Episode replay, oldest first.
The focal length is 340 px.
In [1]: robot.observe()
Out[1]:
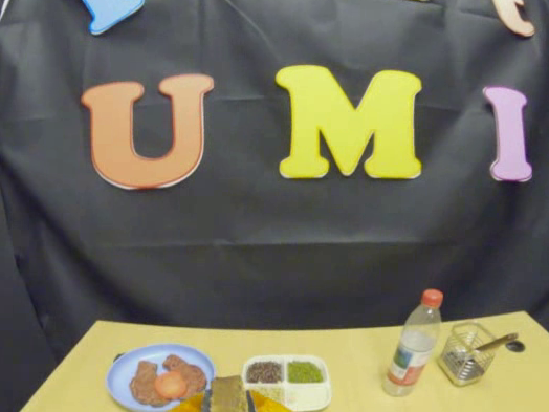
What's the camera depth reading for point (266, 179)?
The distance between the lens and point (266, 179) is 78.7 cm.
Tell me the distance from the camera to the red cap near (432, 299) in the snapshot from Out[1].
The red cap near (432, 299) in the snapshot from Out[1] appears at a camera distance of 45.8 cm.
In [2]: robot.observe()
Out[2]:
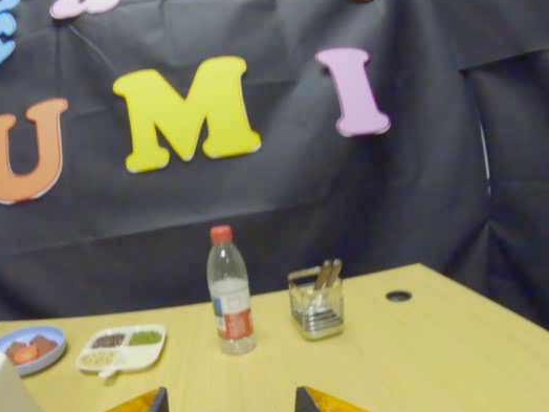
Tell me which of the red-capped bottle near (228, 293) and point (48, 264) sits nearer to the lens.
Comparing how far the red-capped bottle near (228, 293) and point (48, 264) are from the camera, the nearer is the red-capped bottle near (228, 293).
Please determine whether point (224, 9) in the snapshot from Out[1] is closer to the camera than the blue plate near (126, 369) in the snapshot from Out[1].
No.
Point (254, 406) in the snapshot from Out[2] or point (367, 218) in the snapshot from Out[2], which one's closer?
In the comparison between point (367, 218) in the snapshot from Out[2] and point (254, 406) in the snapshot from Out[2], the closer to the camera is point (254, 406) in the snapshot from Out[2].
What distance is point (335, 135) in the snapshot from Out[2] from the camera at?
In camera coordinates, point (335, 135) in the snapshot from Out[2] has a depth of 89.8 cm.
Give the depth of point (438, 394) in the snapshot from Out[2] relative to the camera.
The distance from the camera to point (438, 394) in the snapshot from Out[2] is 32.6 cm.
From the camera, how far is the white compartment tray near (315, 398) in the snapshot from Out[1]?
From the lens, the white compartment tray near (315, 398) in the snapshot from Out[1] is about 47.0 cm away.
